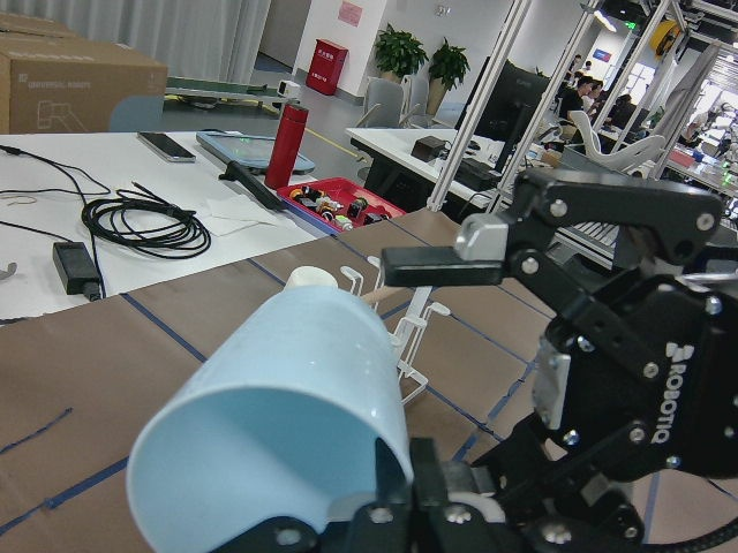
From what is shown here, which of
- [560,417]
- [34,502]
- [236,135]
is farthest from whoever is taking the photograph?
[236,135]

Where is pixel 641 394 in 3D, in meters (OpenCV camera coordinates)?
(0.098, 0.043, 0.194)

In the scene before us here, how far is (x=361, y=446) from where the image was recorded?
0.569 ft

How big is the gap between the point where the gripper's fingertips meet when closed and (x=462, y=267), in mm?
67

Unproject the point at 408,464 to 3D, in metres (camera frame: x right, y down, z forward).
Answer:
(0.009, 0.048, 0.135)

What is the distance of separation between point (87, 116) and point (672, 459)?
3111 millimetres

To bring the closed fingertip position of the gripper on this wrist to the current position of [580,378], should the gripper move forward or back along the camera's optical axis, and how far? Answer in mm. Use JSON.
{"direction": "forward", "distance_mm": 35}

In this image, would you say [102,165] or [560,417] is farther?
[102,165]

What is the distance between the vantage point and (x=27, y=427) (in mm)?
508

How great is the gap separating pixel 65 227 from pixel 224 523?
3.100 feet

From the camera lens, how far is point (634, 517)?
8.57 inches

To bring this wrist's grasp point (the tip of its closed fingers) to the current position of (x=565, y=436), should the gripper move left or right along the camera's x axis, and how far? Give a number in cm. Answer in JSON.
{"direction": "right", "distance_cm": 6.1}

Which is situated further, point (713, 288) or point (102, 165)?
point (102, 165)

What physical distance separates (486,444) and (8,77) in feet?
8.55

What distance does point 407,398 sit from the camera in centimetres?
74.3

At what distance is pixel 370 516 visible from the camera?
0.11 metres

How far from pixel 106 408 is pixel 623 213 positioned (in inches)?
21.64

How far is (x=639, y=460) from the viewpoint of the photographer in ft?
0.66

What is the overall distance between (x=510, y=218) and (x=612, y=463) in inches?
4.02

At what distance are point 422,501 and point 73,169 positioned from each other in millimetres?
1220

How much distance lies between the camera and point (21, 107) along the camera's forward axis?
7.930 feet

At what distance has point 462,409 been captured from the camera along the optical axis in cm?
77.0

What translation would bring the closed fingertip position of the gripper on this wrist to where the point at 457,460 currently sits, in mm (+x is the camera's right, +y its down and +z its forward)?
(94, 177, 520)

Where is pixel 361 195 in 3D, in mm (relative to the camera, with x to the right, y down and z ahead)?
(-37, -235, 1553)

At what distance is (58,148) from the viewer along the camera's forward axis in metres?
1.18

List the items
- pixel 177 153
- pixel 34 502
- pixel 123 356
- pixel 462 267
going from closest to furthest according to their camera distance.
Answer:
1. pixel 462 267
2. pixel 34 502
3. pixel 123 356
4. pixel 177 153

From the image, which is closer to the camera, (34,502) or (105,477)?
(34,502)
